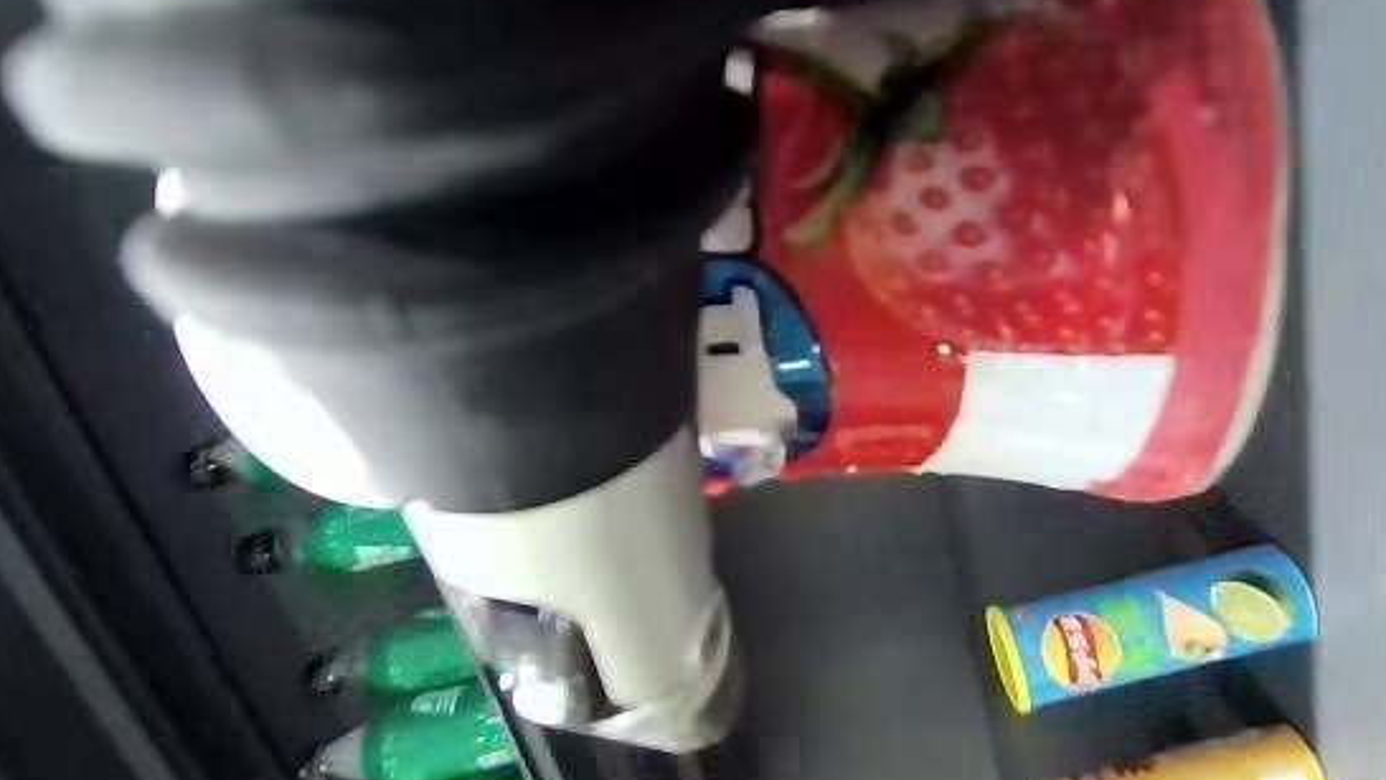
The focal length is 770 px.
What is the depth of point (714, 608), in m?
0.09
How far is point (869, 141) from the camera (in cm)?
8.6
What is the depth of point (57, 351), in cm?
52.4
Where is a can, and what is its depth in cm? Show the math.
Location: (1237, 605)
Edges: (995, 663), (1308, 585)
Size in pixels = sqrt((1308 - 995)^2 + (663 - 585)^2) = 323 px
Actual size ≈ 20.3 cm
Depth = focal length * actual size / size in pixels = 770 * 20.3 / 323 = 48.4 cm
